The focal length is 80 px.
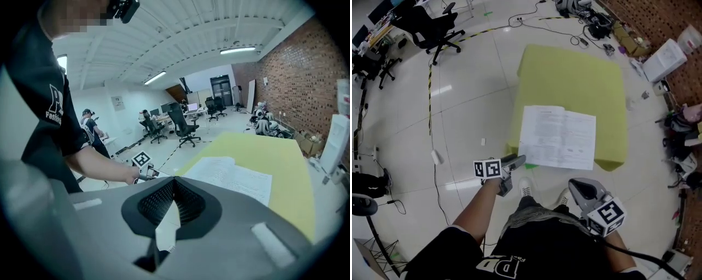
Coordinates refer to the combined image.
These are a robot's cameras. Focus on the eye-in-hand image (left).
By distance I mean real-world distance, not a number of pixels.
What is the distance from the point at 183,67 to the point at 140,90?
2417 mm

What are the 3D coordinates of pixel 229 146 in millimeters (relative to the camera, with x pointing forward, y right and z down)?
(478, 360, 59)

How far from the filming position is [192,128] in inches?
77.08

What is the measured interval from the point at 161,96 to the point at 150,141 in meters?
3.442

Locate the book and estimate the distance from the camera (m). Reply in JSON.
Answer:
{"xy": [233, 174], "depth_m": 0.265}

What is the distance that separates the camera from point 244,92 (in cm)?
418.8

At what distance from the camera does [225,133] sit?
2.185 feet

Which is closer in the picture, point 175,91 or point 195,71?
point 195,71

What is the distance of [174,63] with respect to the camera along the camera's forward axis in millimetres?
2879

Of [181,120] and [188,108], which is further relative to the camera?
[188,108]

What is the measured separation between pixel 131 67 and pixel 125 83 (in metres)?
1.096

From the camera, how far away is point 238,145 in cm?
44.9

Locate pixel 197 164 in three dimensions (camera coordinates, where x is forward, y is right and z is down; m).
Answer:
(0.400, 0.117, 0.138)

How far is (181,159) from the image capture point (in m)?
1.717

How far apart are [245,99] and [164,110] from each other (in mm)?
5525

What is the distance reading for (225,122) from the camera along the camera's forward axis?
3.021 m

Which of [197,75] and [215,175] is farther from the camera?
[197,75]

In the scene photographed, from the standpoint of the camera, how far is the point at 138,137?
363.1 cm
